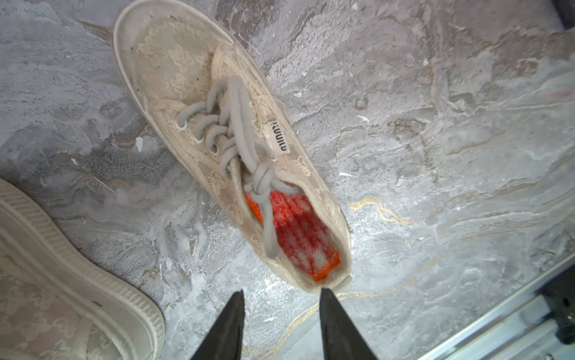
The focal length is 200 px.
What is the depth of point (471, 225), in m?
0.210
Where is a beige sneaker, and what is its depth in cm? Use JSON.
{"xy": [156, 38], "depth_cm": 14.0}
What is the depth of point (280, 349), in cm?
20.8
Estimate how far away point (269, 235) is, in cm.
11.3
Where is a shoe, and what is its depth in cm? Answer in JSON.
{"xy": [72, 313], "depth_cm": 15.1}
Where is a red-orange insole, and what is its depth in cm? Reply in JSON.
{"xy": [302, 231], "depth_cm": 13.1}
